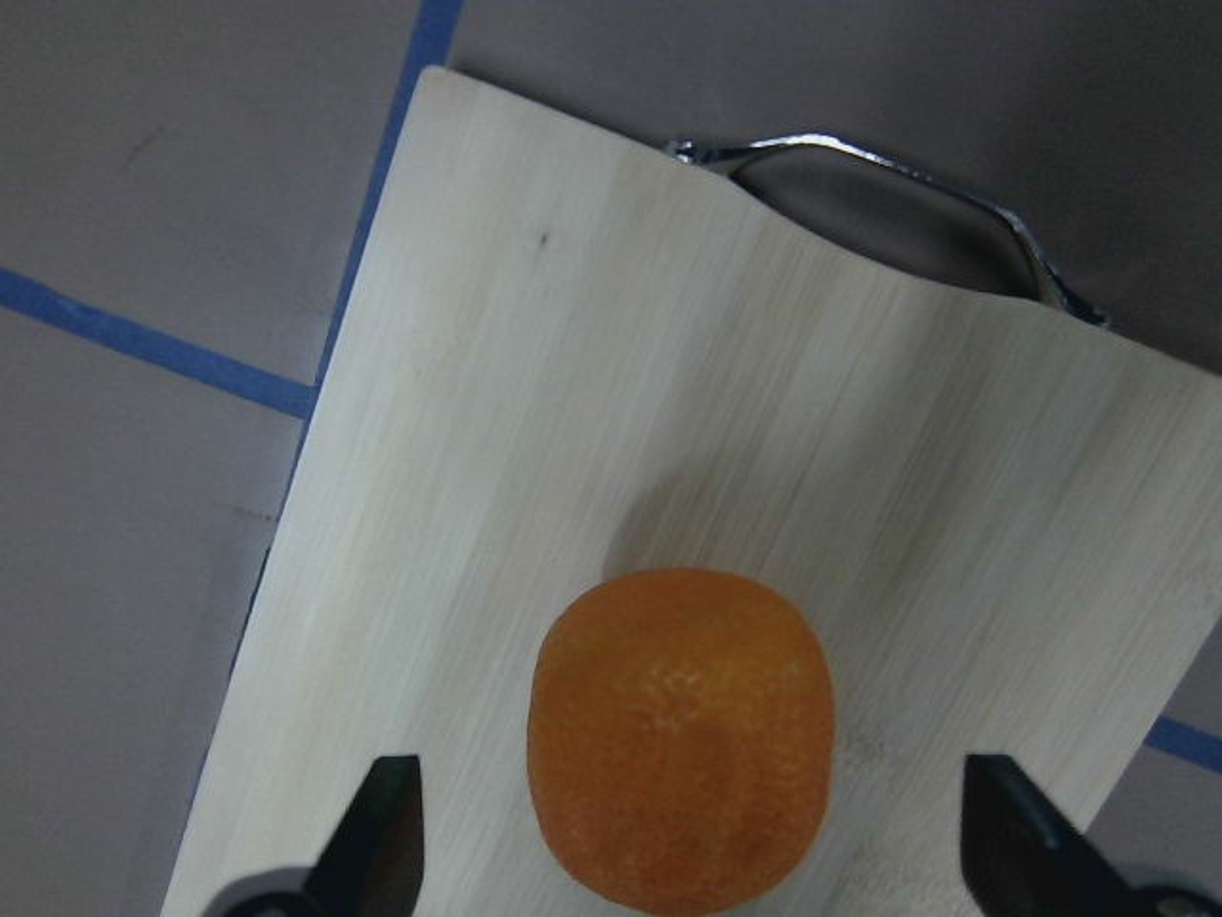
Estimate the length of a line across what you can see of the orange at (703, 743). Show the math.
Actual size ≈ 6.7 cm
Edge pixels: (527, 743), (833, 743)
Size in the image = 833 - 527 = 306 px
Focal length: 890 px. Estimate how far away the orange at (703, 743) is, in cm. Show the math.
Distance = focal length × actual size / size in the image = 890 × 6.7 / 306 = 19.5 cm
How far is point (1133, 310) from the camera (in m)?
0.224
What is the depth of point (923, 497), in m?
0.231
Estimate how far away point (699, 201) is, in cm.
22.2
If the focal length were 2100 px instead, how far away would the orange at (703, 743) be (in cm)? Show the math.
Distance = focal length × actual size / size in the image = 2100 × 6.7 / 306 = 46.0 cm
